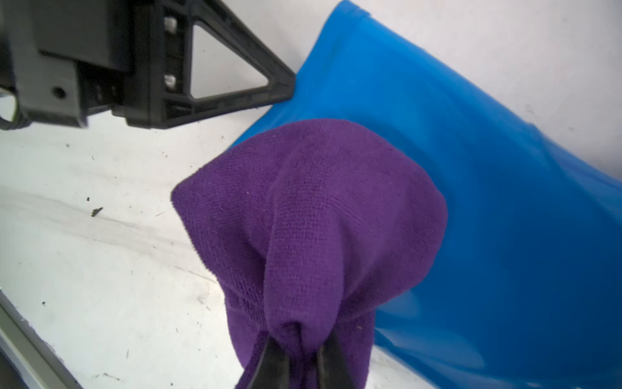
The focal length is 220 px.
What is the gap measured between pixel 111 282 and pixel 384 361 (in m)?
0.21

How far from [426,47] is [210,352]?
0.26 metres

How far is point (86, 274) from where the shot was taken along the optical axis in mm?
174

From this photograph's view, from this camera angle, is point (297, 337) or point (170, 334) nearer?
point (297, 337)

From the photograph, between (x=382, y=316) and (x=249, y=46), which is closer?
(x=249, y=46)

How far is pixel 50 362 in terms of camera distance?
0.17 m

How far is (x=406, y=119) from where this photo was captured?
14.4 centimetres

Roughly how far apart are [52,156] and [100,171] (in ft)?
0.17

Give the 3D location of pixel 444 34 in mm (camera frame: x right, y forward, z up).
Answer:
(102, 157, 107)

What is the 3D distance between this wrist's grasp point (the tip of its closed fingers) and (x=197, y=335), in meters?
0.11

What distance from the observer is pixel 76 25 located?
6.7 centimetres

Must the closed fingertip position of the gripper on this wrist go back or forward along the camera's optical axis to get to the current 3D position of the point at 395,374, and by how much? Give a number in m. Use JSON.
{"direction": "forward", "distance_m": 0.044}

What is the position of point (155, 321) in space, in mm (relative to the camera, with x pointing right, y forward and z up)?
(-111, 162, -89)

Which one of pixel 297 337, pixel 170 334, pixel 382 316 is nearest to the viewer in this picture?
pixel 297 337

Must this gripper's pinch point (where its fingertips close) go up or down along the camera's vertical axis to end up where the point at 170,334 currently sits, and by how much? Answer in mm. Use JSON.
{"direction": "down", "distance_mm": 45}

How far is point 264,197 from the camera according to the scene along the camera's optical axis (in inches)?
3.42

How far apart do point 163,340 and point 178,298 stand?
0.03m

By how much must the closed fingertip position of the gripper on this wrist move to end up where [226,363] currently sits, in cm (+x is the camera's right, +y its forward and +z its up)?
(-5.9, 5.8, -6.0)

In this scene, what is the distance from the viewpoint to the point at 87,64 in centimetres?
7.3

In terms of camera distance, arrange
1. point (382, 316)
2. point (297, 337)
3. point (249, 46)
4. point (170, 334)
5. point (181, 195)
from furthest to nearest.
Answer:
point (170, 334) → point (382, 316) → point (249, 46) → point (181, 195) → point (297, 337)

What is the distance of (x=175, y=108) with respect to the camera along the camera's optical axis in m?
0.11

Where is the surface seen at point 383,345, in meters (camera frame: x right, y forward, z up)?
(0.051, 0.140, -0.091)

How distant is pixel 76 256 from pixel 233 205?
0.612 feet

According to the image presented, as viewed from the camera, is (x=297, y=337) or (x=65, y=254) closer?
(x=297, y=337)

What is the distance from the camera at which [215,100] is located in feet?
0.39

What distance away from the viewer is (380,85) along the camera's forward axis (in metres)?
0.15

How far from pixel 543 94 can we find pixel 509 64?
2.8 centimetres
